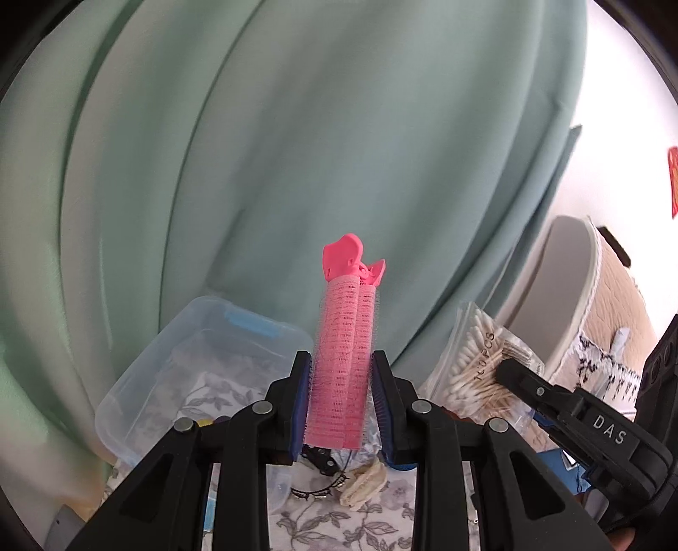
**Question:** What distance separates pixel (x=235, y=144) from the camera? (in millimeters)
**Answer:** Depth: 315 millimeters.

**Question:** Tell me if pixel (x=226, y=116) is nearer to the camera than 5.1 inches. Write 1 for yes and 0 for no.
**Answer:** 0

